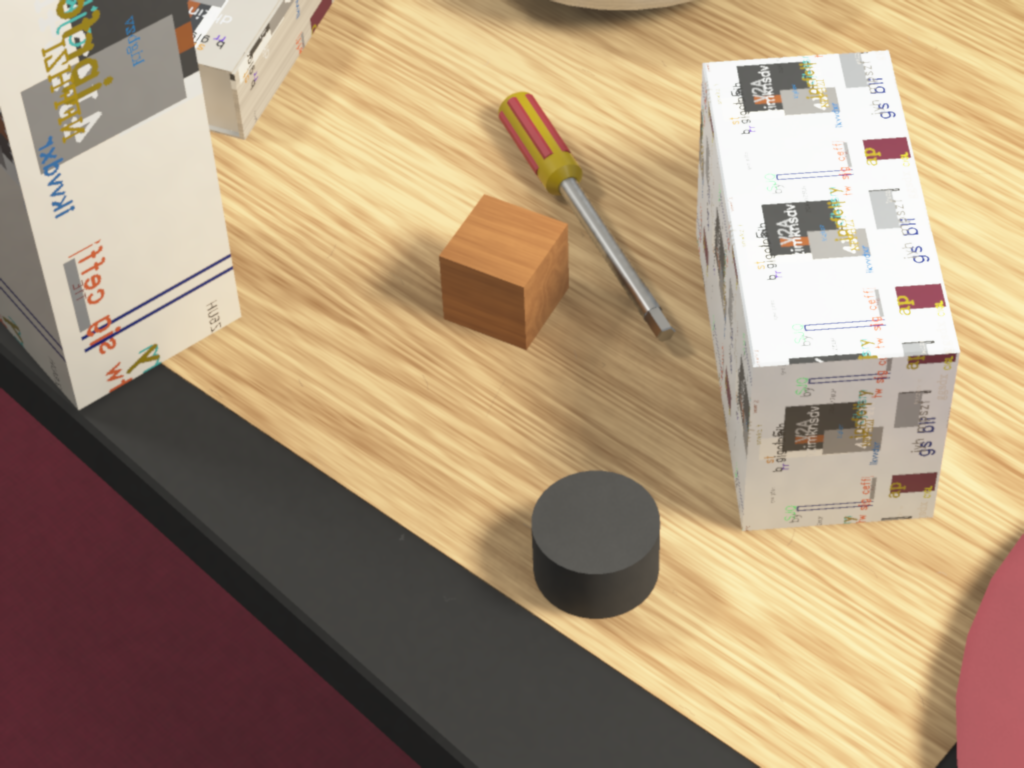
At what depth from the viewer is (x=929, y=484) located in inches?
30.60

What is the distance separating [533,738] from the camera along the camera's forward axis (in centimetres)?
74.5

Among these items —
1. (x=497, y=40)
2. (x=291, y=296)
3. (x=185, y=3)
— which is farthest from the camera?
(x=497, y=40)

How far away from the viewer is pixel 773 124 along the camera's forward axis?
2.594 feet

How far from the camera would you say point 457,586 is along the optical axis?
0.781 m

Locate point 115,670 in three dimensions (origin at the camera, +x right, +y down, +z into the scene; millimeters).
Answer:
(-296, 214, 1884)

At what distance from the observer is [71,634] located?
1.906m

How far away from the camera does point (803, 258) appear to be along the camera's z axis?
2.473ft

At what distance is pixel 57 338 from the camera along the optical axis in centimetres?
80.4

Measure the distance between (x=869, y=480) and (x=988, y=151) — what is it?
0.175m

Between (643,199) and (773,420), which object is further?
(643,199)

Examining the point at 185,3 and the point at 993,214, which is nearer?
the point at 185,3

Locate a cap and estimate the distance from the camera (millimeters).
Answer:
(596,544), 759 millimeters

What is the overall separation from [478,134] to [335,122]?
0.053 metres

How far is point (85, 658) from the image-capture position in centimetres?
189.2

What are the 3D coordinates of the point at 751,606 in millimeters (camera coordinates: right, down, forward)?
(73, 68, 772)

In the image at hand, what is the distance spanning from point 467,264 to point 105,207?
121mm

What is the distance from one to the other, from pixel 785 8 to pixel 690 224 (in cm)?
11.7

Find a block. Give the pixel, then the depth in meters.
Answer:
[504,271], 0.821 meters
